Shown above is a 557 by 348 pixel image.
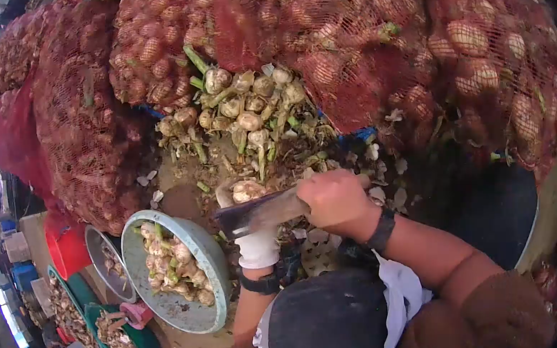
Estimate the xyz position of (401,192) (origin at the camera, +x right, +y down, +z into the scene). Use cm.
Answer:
(29.6, 4.4, 46.7)

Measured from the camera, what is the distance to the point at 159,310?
54.1 centimetres

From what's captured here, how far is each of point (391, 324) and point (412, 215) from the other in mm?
399

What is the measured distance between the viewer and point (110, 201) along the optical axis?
18.73 inches

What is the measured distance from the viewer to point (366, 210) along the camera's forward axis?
0.28 m

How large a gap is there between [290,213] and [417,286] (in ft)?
0.67

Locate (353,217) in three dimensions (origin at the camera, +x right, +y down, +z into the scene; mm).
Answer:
(101, 58, 279)

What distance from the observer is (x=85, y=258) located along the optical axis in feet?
2.74

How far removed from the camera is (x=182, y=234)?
43.1 centimetres

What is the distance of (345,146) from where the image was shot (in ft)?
1.60

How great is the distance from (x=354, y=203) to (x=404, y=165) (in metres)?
0.28

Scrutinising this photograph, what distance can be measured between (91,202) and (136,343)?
0.77 metres

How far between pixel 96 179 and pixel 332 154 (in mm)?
600

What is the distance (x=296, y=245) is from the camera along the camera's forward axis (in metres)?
0.47

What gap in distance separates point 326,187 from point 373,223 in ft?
0.29

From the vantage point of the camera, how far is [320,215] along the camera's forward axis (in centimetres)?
27.9

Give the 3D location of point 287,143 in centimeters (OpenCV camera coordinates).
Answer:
(2.1, -7.1, 50.9)

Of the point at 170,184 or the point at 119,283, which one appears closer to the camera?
the point at 170,184

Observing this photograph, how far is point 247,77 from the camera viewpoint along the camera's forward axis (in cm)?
43.5
